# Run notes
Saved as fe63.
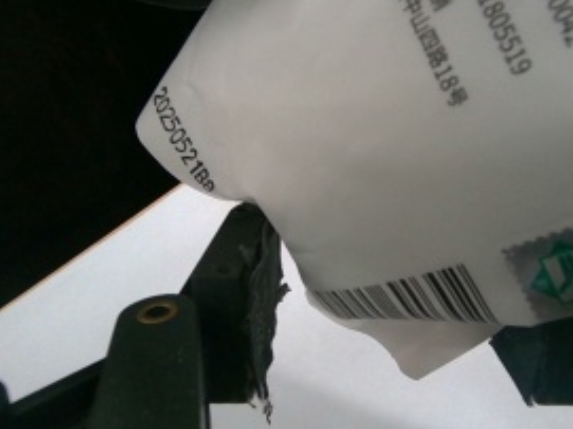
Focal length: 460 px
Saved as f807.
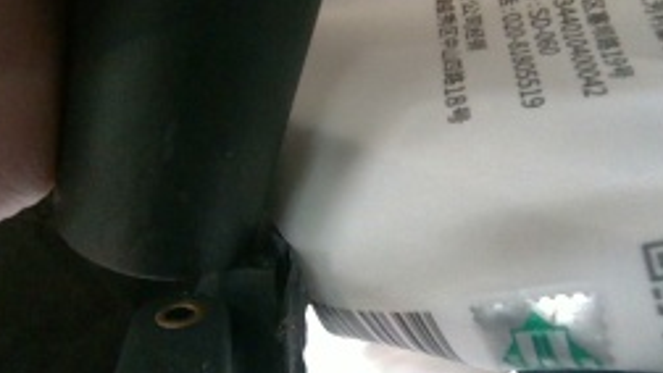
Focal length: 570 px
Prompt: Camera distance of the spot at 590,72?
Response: 0.077 m

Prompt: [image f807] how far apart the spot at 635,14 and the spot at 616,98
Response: 0.017 m

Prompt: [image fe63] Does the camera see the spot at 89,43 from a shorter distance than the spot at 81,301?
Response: no

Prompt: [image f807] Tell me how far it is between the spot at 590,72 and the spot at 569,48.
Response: 0.004 m

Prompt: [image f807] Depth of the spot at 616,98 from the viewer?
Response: 0.069 m

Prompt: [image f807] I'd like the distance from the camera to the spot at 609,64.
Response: 0.075 m

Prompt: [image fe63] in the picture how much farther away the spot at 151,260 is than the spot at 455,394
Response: 0.167 m

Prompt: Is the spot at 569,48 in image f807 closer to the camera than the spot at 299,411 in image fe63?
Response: yes

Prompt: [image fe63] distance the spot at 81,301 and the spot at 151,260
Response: 0.050 m

